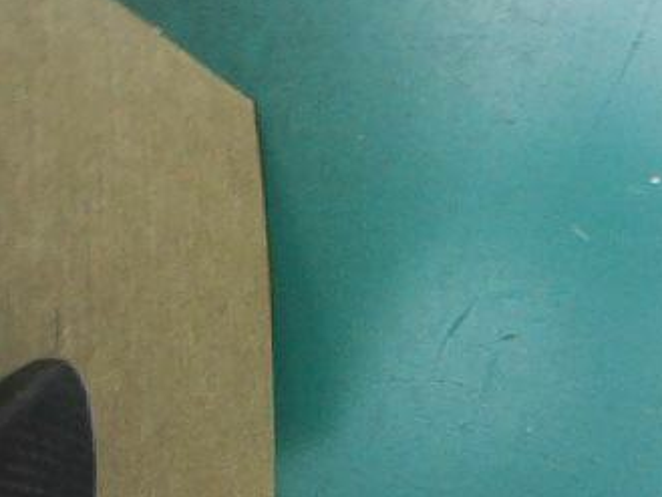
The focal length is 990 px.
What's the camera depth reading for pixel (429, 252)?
About 25.4 cm
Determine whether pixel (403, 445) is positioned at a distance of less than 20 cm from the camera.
No
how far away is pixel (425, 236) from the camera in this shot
About 25.3 cm
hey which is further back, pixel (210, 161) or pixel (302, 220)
Pixel (302, 220)
